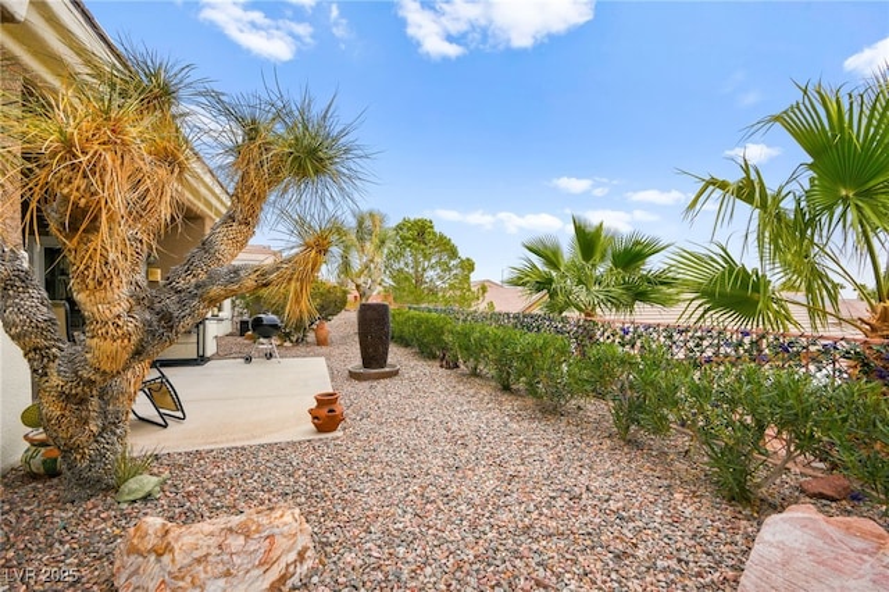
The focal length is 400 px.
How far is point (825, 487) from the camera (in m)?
2.748
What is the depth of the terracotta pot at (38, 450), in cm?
275.2
